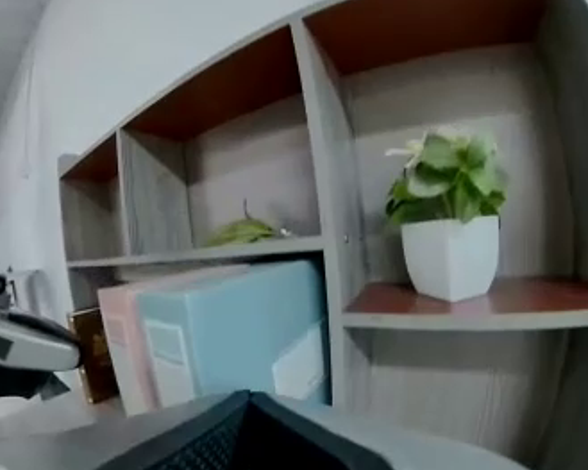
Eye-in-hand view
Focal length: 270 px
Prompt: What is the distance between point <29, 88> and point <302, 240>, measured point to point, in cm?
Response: 197.7 cm.

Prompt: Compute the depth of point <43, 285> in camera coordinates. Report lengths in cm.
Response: 100.6 cm.

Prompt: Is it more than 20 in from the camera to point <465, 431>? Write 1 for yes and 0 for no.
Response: 0

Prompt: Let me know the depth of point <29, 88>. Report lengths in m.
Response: 1.062 m.

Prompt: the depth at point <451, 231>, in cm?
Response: 20.7 cm.

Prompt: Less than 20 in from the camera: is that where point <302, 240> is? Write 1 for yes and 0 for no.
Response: 1

